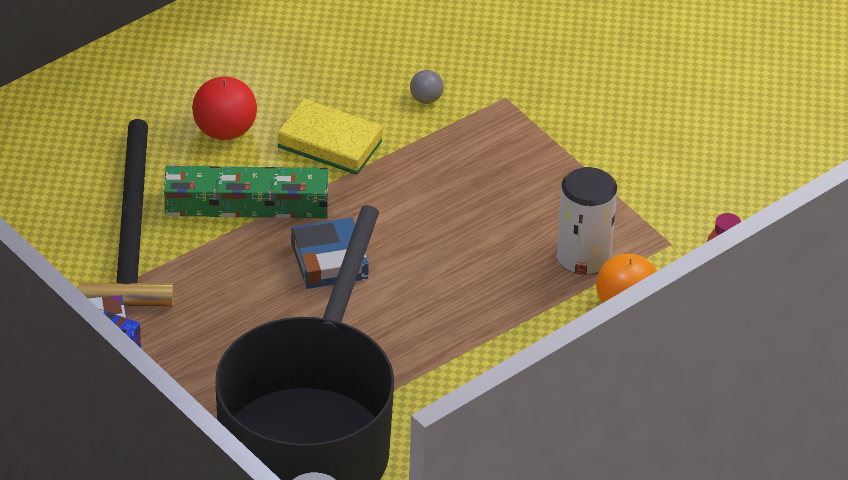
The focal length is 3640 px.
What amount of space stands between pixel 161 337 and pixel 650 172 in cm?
66.1

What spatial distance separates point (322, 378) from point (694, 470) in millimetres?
594

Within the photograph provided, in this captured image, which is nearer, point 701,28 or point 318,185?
point 318,185

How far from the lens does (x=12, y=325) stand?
382.2 cm

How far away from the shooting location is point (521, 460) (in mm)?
3516

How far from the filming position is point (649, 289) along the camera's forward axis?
350.6 cm

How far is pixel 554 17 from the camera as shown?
470.5cm

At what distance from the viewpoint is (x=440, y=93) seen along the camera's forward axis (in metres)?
4.558

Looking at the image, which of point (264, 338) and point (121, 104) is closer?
point (264, 338)

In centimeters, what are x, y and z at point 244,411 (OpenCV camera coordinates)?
(-20.6, 19.7, 417.8)

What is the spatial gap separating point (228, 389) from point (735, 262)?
30.71 inches

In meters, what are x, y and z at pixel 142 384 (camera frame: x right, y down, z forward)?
(-0.280, 0.144, 3.626)

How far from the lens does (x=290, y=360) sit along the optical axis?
164.37 inches

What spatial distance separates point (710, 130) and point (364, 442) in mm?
767

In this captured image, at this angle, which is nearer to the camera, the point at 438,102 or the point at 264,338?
the point at 264,338

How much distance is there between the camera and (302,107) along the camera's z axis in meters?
4.524

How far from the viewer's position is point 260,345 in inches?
163.00
